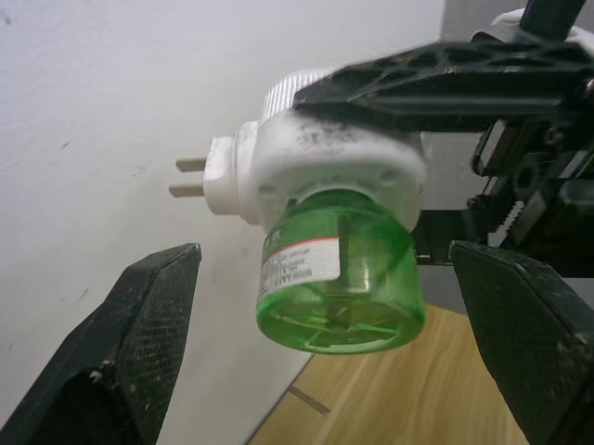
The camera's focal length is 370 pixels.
which of point <302, 375> and point <319, 237> does the camera see from farther away
point <302, 375>

Between the green liquid bottle at <339, 279> and point <227, 180>, which is nearer the lens?
the green liquid bottle at <339, 279>

Depth of point <496, 272> from the viewer?
~3.2 in

